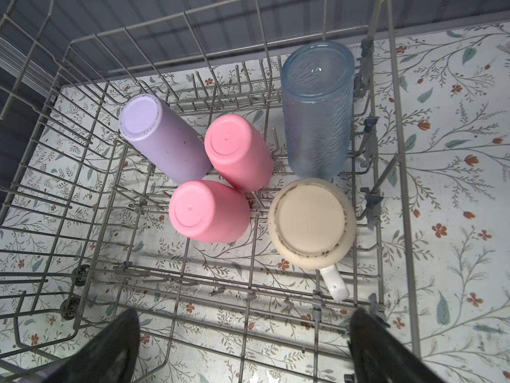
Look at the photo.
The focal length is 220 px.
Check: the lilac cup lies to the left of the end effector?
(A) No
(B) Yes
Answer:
B
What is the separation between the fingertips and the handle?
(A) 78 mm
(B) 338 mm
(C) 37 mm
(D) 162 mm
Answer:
D
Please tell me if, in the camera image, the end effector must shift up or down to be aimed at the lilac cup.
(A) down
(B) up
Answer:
B
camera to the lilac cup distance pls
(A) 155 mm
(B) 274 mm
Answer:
B
